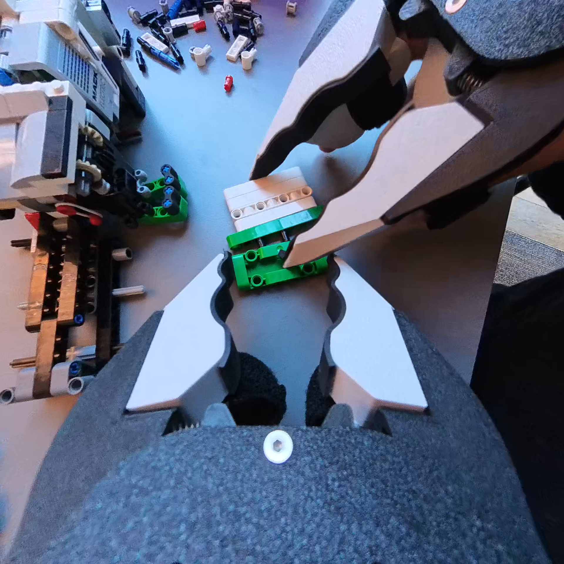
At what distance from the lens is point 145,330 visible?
83mm

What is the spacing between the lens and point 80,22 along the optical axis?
0.426 feet

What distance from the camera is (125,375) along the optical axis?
0.07 m

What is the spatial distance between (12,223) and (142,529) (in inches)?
8.15

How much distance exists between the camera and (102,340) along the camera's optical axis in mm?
131

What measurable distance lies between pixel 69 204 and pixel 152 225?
0.04m

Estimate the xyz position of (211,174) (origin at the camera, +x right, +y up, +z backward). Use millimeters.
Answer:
(-49, 76, -167)

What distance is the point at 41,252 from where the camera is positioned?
12.9 cm

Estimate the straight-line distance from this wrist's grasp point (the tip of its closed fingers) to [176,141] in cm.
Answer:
11.9

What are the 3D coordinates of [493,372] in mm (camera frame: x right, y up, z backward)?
(130, -55, -145)

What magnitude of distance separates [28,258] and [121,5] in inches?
9.07

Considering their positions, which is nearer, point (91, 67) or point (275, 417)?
point (275, 417)

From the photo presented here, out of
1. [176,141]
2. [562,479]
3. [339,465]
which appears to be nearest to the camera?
[339,465]

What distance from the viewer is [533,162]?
0.310 ft

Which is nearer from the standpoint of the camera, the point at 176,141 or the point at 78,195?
the point at 78,195

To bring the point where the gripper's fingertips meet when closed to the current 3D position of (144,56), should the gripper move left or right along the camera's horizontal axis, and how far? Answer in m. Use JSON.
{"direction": "left", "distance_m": 0.111}

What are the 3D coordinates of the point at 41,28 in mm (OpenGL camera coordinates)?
(-110, 116, -108)

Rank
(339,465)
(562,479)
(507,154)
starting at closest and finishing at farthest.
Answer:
(339,465) < (507,154) < (562,479)

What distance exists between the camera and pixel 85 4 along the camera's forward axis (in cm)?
12.4

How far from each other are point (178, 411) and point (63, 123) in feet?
0.41

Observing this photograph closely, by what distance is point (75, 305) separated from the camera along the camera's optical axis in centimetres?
12.3

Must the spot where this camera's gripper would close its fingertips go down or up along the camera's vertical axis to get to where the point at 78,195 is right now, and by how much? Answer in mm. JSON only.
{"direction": "up", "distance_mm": 30}

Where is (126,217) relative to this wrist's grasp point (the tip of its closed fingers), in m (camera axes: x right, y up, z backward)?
(-0.091, 0.023, 0.014)

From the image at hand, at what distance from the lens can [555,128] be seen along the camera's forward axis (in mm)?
67

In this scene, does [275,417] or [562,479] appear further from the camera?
[562,479]

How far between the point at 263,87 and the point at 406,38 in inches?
4.68
